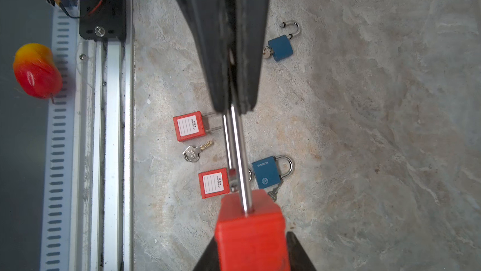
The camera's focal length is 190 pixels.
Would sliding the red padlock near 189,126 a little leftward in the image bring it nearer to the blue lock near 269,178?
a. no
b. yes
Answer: a
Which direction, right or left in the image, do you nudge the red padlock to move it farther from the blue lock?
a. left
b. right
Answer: a
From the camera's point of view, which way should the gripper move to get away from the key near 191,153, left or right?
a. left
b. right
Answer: b
